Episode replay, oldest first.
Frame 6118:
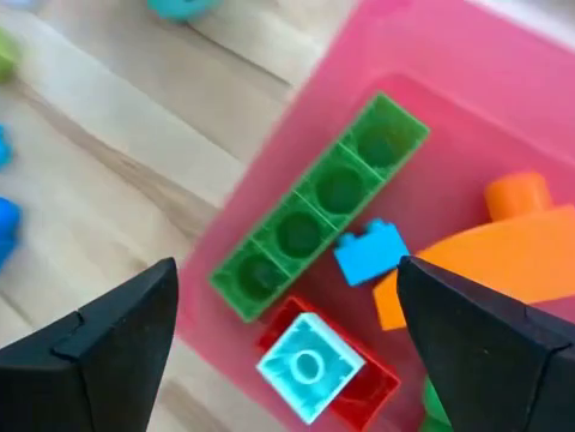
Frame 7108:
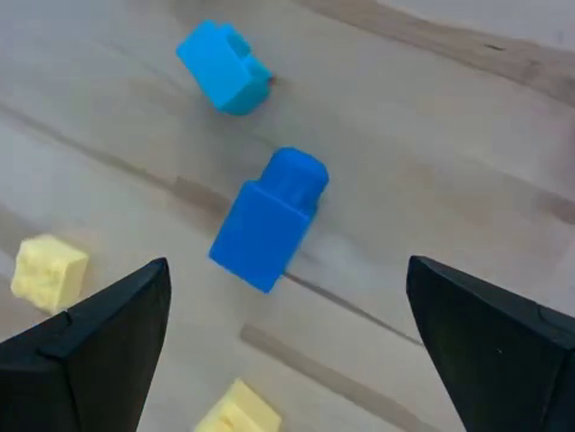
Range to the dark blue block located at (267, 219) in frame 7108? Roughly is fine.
16 cm
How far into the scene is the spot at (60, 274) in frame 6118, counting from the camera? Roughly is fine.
25 cm
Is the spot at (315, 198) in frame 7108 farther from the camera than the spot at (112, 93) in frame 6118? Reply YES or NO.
NO
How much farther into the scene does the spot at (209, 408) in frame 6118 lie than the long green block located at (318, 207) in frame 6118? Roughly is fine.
3 cm
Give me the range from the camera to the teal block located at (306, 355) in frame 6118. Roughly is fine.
17 cm
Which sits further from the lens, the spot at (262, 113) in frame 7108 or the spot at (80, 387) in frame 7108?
The spot at (262, 113) in frame 7108
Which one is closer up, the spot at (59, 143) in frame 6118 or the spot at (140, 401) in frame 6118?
The spot at (140, 401) in frame 6118
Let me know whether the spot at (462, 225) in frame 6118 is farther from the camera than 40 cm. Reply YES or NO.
NO
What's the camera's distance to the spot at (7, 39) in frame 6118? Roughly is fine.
27 cm
